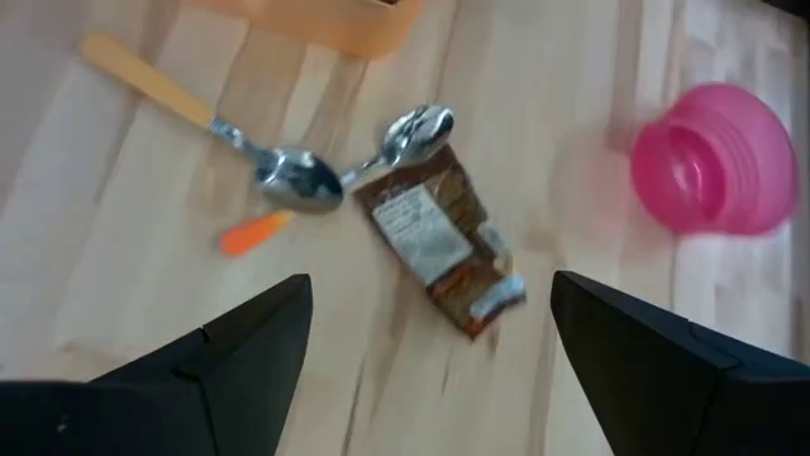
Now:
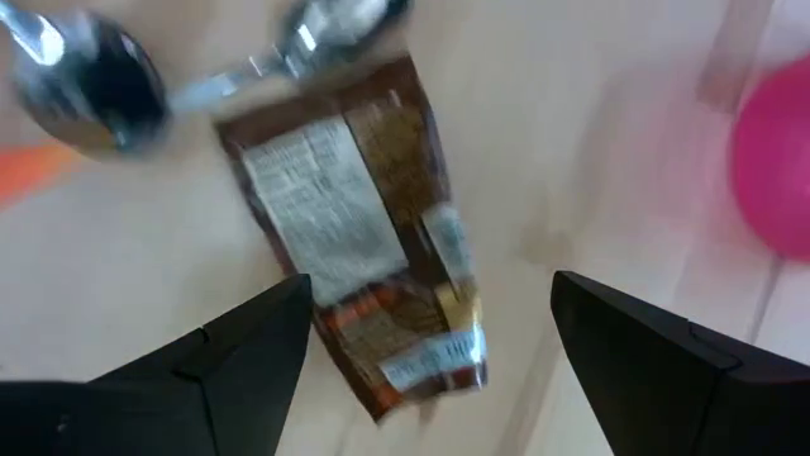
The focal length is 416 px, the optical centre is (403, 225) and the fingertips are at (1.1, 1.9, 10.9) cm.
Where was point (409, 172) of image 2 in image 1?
[463, 206]
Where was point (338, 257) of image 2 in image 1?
[431, 256]
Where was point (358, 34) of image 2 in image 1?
[426, 142]
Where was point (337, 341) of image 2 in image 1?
[440, 302]
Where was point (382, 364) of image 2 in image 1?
[469, 306]
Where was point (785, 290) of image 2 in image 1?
[683, 252]
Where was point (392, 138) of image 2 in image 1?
[450, 189]
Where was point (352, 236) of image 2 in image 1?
[437, 243]
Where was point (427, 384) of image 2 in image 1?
[496, 309]
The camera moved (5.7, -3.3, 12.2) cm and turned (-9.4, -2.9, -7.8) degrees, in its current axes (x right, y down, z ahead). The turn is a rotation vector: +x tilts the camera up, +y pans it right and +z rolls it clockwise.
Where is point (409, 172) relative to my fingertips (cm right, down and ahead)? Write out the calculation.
Same point in image 1: (463, 206)
Lens distortion: small
Without the rotation = (463, 206) rotated by (9.4, 2.9, 7.8) degrees = (493, 146)
Parallax in x = 493 − 409 = 84 px
Pixels from centre = 493 − 403 = 90 px
Depth = (focal length × move right − pixels from centre × move ahead) / parallax = (416 × 5.7 − 90 × 12.2) / 84 = (2371.2 − 1098) / 84 = 1273.2 / 84 = 15.2 cm
Right of the camera = (x − centre x) × depth / focal length = (409 − 403) × 15.2 / 416 = 0.2 cm
Down from the camera = (y − centre y) × depth / focal length = (172 − 225) × 15.2 / 416 = -1.9 cm
Offset = (right, down, depth) − fingertips = (0.2, -1.9, 15.2) − (1.1, 1.9, 10.9) = (-0.9, -3.8, 4.3) cm
Between the fingers? no
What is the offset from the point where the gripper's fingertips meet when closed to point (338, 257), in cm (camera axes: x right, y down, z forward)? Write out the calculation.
Same point in image 1: (431, 256)
Lens distortion: small
Without the rotation = (431, 256) rotated by (9.4, 2.9, 7.8) degrees = (452, 193)
Parallax in x = 452 − 338 = 114 px
Pixels from centre = 452 − 403 = 49 px
Depth = (focal length × move right − pixels from centre × move ahead) / parallax = (416 × 5.7 − 49 × 12.2) / 114 = (2371.2 − 597.8) / 114 = 1773.4 / 114 = 15.6 cm
Right of the camera = (x − centre x) × depth / focal length = (338 − 403) × 15.6 / 416 = -2.4 cm
Down from the camera = (y − centre y) × depth / focal length = (257 − 225) × 15.6 / 416 = 1.2 cm
Offset = (right, down, depth) − fingertips = (-2.4, 1.2, 15.6) − (1.1, 1.9, 10.9) = (-3.5, -0.7, 4.7) cm
Between the fingers? no
